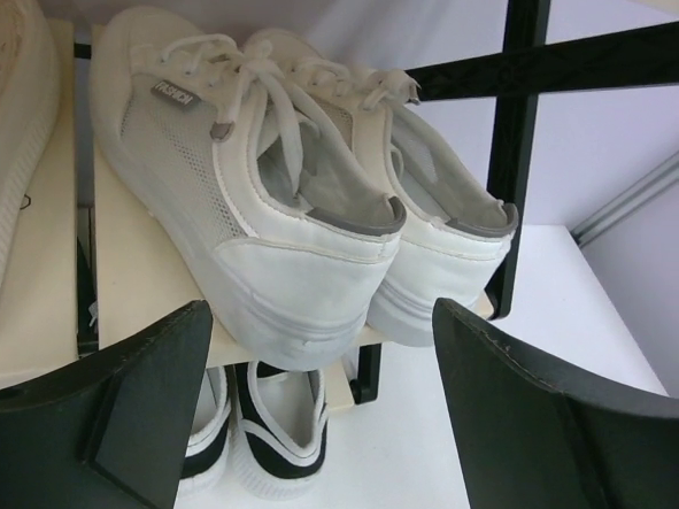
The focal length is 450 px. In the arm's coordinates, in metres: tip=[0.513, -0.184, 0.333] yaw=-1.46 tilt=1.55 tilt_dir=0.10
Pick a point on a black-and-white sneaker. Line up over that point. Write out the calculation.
Black-and-white sneaker: at (208, 448)
Going straight down, the gripper lands at: (208, 469)
Error right in the image ≈ -0.005 m
Error up in the image ≈ 0.008 m
Image right, in the arm's axes = (cos(yaw), sin(yaw)) = (cos(-1.46), sin(-1.46)) = (0.111, -0.994)
Image up, in the arm's axes = (-sin(yaw), cos(yaw)) = (0.994, 0.111)
Move = error right × image right + error up × image up = -0.005 × (0.111, -0.994) + 0.008 × (0.994, 0.111) = (0.007, 0.006) m
New position = tip + move = (0.513, -0.184) + (0.007, 0.006) = (0.520, -0.178) m
Distance to move = √(0.007² + 0.006²) = 0.009 m
Already lined up (within 0.02 m)? 0.009 < 0.02, so yes
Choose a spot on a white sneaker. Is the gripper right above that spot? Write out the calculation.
White sneaker: at (284, 232)
Going straight down, the gripper lands at: (208, 469)
Error right in the image ≈ -0.012 m, after correcting for the viewing angle (in raw pixels, the point is right of the landing spot)
Error up in the image ≈ 0.037 m
Image right, in the arm's axes = (cos(yaw), sin(yaw)) = (cos(-1.46), sin(-1.46)) = (0.111, -0.994)
Image up, in the arm's axes = (-sin(yaw), cos(yaw)) = (0.994, 0.111)
Move = error right × image right + error up × image up = -0.012 × (0.111, -0.994) + 0.037 × (0.994, 0.111) = (0.035, 0.016) m
New position = tip + move = (0.513, -0.184) + (0.035, 0.016) = (0.548, -0.168) m
Distance to move = √(0.035² + 0.016²) = 0.038 m
Lined up (within 0.02 m)? 0.038 ≥ 0.02, so no
